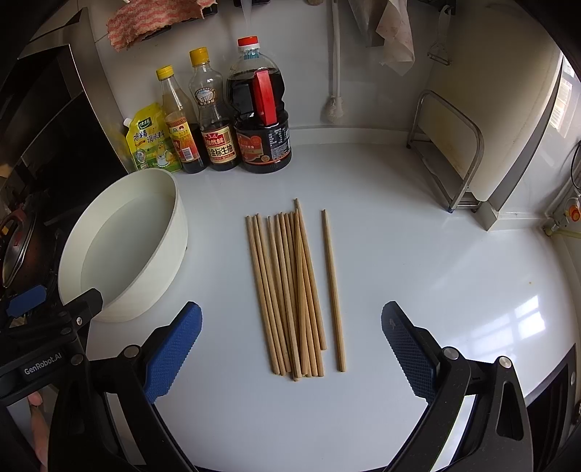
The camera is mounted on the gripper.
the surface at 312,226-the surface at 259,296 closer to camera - The surface at 259,296.
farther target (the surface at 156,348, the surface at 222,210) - The surface at 222,210.
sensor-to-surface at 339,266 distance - 12 inches.
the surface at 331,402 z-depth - 8 inches.
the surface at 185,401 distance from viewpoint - 8 inches.
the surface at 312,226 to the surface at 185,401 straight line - 12 inches.
